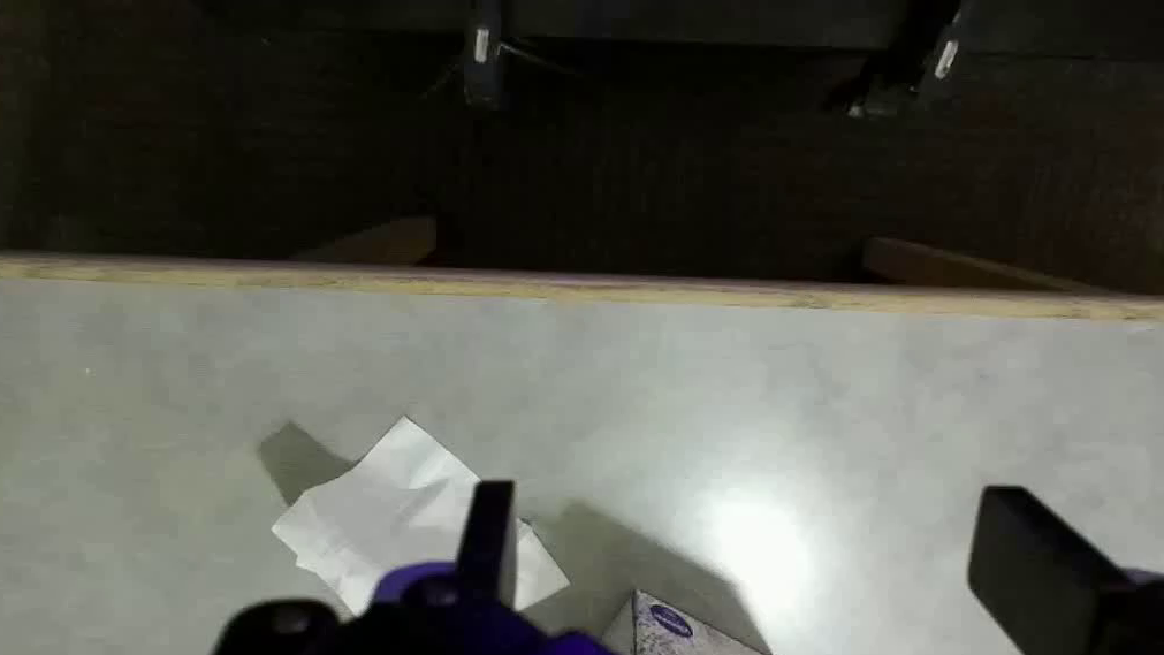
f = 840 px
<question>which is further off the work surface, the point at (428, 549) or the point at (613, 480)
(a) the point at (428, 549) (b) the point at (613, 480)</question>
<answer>a</answer>
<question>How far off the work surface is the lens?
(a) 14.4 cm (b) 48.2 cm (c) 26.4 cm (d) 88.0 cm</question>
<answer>b</answer>
